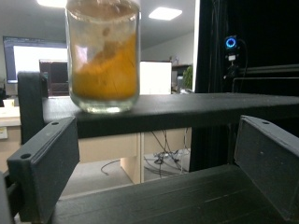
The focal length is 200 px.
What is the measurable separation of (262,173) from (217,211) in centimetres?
47.6

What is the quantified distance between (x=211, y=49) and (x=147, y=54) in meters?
5.922

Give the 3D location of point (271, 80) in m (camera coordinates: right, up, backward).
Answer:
(0.648, 0.167, -1.102)

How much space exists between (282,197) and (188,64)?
556.3 centimetres

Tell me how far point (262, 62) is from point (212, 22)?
1.312 feet

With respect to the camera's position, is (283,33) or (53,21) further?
(53,21)

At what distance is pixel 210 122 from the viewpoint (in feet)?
0.982

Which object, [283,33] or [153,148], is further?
[153,148]

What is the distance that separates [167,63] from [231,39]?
836mm

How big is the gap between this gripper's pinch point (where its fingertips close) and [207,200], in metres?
0.510

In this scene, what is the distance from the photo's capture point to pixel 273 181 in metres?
0.081

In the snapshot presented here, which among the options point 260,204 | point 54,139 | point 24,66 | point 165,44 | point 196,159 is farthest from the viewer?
point 165,44

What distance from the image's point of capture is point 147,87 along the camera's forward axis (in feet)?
6.364

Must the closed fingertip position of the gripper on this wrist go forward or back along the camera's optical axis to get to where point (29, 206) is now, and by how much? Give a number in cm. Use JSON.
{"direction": "back", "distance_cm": 4.8}

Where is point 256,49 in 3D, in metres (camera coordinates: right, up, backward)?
(0.601, 0.350, -1.162)

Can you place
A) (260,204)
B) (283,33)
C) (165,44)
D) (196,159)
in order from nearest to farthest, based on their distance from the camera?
(260,204) → (283,33) → (196,159) → (165,44)

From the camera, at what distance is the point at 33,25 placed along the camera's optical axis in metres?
4.780

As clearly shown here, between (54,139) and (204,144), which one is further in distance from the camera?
(204,144)

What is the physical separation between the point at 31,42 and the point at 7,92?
3.823 feet

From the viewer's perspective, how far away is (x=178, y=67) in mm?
5520

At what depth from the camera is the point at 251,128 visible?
0.308 feet

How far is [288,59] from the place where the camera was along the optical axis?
102.9cm

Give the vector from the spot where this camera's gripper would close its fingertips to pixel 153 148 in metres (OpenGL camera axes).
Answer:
(0.030, -0.310, -1.639)

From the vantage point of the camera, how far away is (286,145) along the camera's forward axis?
75mm

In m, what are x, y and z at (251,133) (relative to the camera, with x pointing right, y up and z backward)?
(0.046, -0.010, -0.094)

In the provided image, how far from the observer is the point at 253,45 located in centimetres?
117.3

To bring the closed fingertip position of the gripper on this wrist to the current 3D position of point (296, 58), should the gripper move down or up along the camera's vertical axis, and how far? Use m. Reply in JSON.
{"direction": "up", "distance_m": 0.265}
